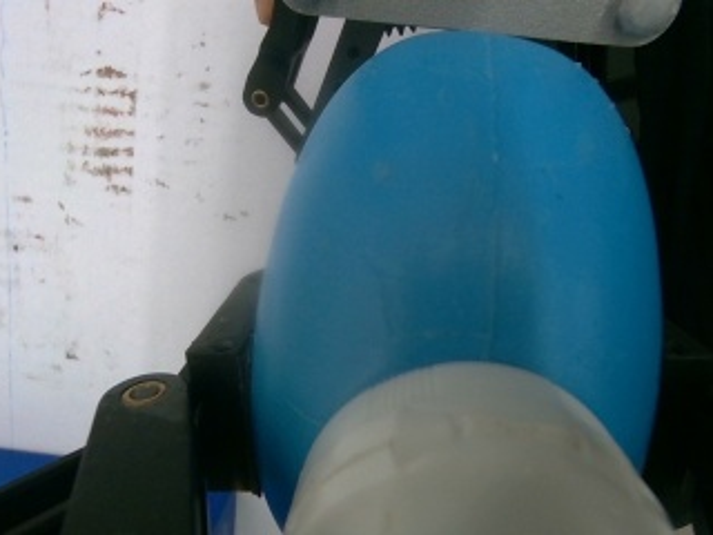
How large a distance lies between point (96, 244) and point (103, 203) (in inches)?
1.03

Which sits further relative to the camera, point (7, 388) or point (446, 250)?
point (7, 388)

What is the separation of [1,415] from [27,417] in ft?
0.059

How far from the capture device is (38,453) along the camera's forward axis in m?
0.342

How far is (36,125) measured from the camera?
0.962ft

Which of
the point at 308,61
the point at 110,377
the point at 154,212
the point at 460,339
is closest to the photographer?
the point at 460,339

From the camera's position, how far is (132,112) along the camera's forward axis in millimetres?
289

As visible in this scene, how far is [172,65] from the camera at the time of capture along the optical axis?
0.282m

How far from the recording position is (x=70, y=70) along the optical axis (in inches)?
11.22

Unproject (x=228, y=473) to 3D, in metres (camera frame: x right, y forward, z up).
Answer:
(-0.021, 0.081, -0.034)

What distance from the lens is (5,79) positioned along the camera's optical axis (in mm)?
288

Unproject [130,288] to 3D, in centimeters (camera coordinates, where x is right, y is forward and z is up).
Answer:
(-14.4, 31.4, -1.4)

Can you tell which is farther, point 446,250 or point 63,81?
point 63,81

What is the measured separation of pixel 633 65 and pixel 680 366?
8.3cm

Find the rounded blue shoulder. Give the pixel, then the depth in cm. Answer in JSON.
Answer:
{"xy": [460, 246], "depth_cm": 5.9}

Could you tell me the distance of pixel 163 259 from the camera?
1.012 feet

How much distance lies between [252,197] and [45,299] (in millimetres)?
153

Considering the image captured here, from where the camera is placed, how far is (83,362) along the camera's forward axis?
32.6cm

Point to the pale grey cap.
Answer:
[471,458]
